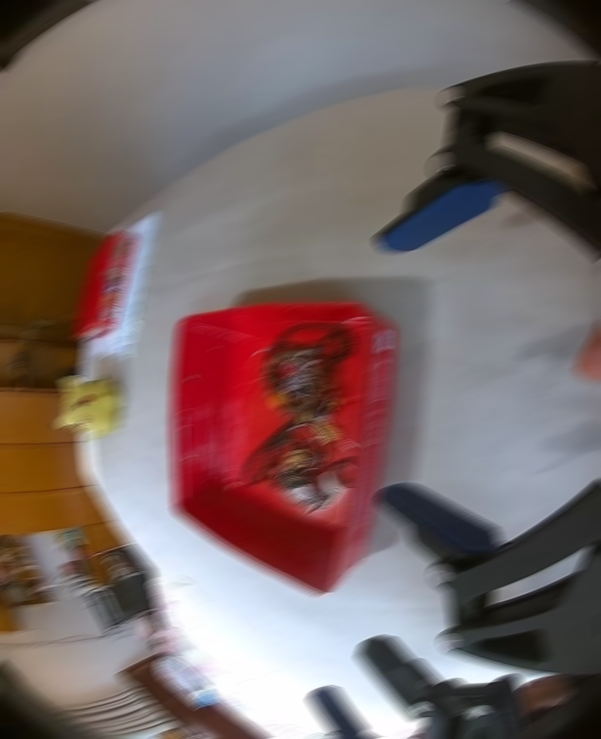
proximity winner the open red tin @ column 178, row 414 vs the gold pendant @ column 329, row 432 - The gold pendant.
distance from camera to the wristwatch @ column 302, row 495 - 26.5 centimeters.
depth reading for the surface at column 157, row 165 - 103.4 centimeters.
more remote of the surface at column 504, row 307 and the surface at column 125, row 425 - The surface at column 125, row 425.
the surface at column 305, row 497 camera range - 26.3 centimeters.
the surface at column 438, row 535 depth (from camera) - 6.7 centimeters.
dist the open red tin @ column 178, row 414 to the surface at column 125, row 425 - 35.3 centimeters.
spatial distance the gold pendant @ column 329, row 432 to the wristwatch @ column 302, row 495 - 7.1 centimeters.
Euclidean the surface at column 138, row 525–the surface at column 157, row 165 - 154.9 centimeters.
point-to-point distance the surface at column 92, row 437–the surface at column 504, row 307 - 76.3 centimeters.
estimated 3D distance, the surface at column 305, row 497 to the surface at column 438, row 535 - 21.4 centimeters.
